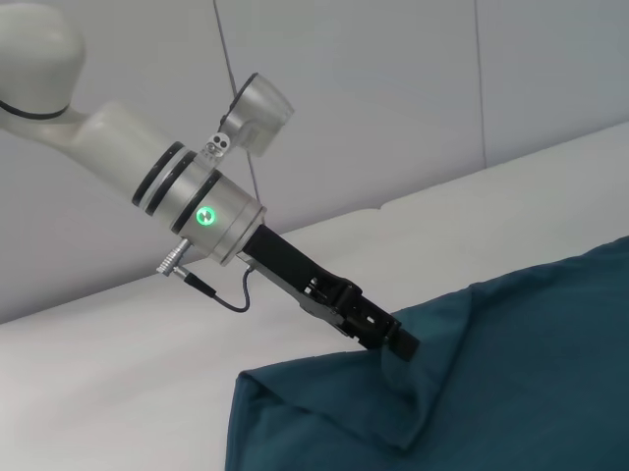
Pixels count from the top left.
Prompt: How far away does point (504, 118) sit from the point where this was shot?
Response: approx. 95.2cm

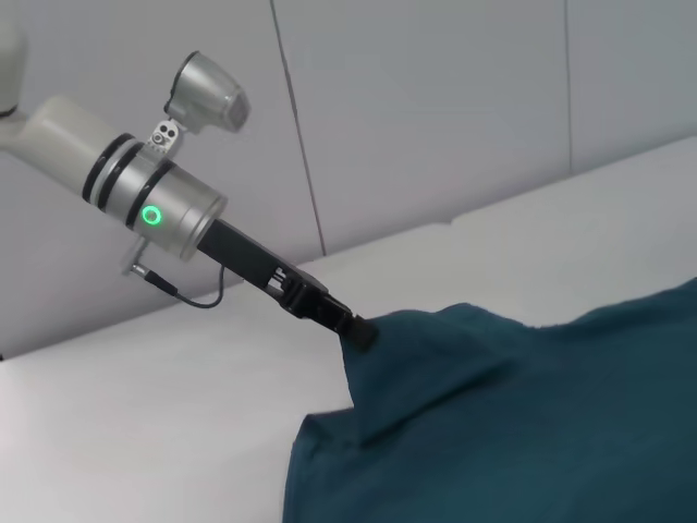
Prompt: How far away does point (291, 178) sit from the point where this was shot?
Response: approx. 76.9cm

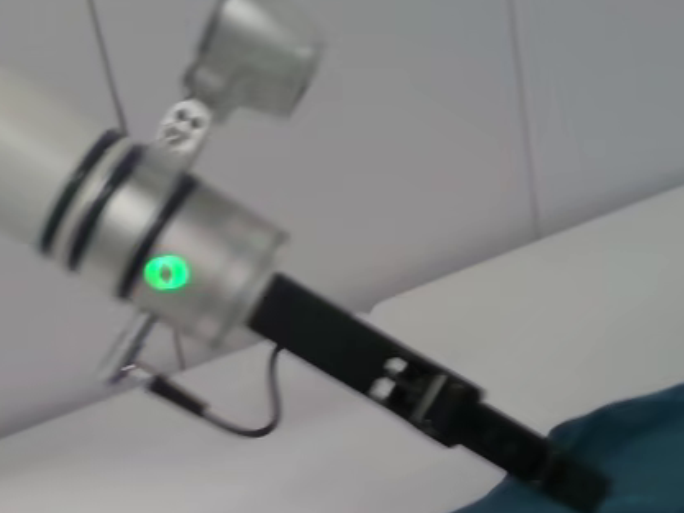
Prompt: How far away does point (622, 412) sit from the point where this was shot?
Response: approx. 59.9cm

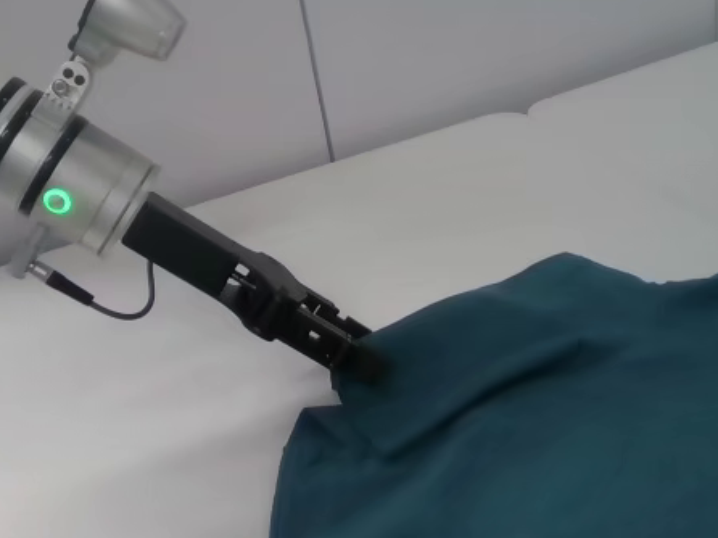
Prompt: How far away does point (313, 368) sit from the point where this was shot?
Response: approx. 56.2cm

